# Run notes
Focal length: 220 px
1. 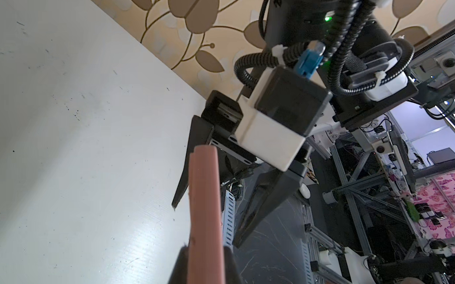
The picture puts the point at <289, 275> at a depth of 27.4 inches.
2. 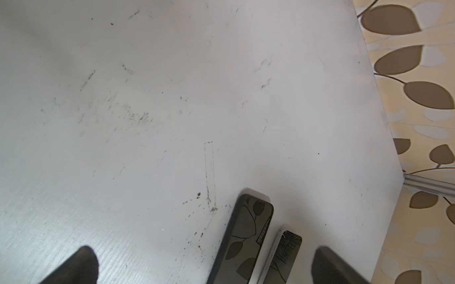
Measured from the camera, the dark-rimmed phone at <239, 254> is 12.6 inches away.
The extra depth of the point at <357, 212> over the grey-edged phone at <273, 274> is 9.1 inches.
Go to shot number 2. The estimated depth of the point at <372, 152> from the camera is 24.4 inches.
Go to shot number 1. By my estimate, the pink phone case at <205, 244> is 2.9 inches from the camera.
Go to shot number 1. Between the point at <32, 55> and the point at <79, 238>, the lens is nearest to the point at <79, 238>.
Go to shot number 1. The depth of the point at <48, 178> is 13.3 inches.
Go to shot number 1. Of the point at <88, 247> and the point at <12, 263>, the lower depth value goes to the point at <12, 263>.
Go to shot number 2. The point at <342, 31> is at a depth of 17.1 inches.
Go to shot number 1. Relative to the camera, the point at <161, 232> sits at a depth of 17.6 inches.
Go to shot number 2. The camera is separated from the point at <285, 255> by 15.6 inches.
